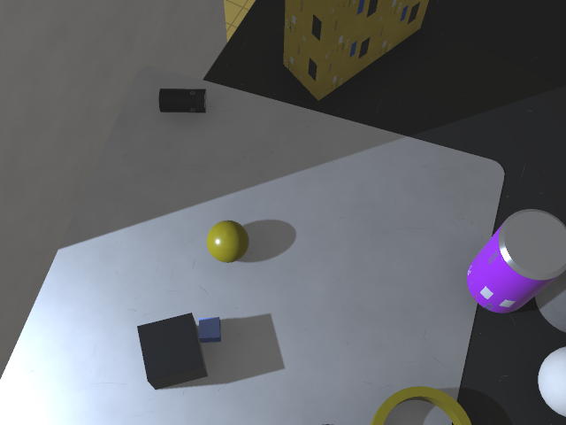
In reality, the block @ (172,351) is 52 mm wide.
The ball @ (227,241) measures 41 mm across.
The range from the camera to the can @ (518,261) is 644 mm.
